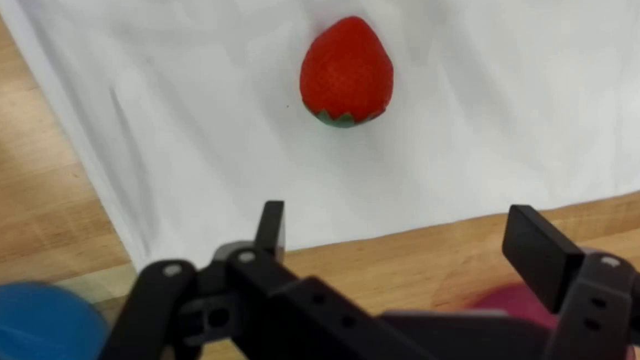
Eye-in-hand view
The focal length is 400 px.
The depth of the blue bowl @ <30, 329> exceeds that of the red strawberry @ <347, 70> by 8 centimetres.
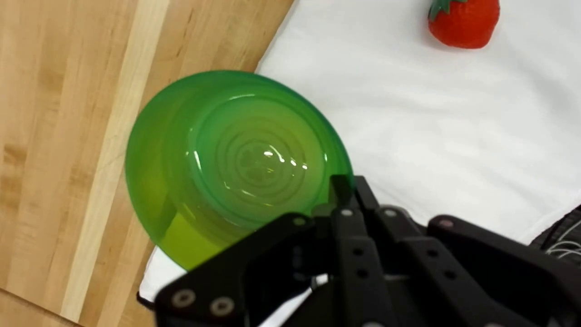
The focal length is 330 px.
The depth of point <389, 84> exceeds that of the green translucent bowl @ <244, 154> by 9 centimetres.
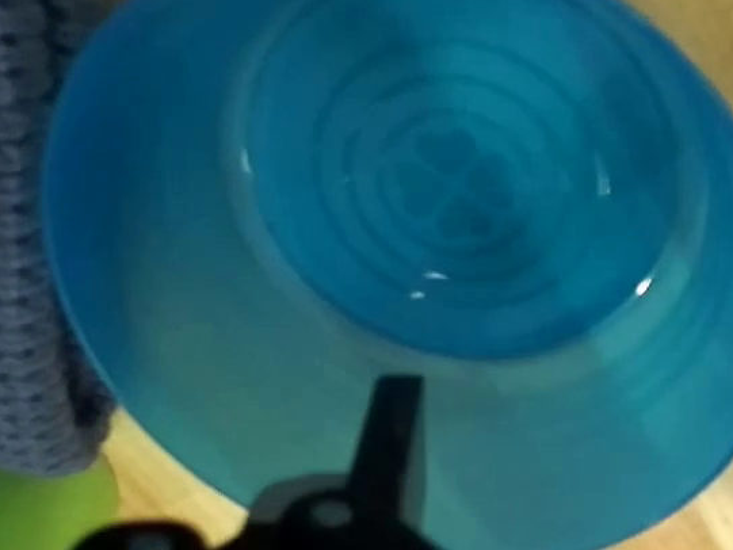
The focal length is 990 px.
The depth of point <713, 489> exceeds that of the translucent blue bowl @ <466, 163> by 4 centimetres.
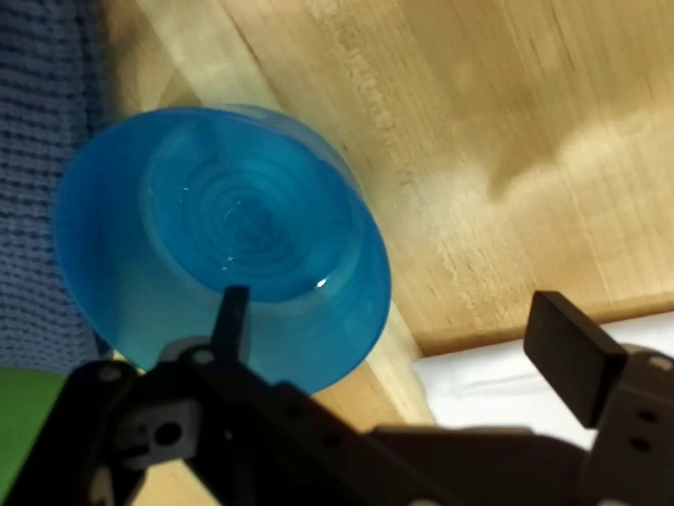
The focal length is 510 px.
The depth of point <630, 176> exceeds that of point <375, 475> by 12 centimetres.
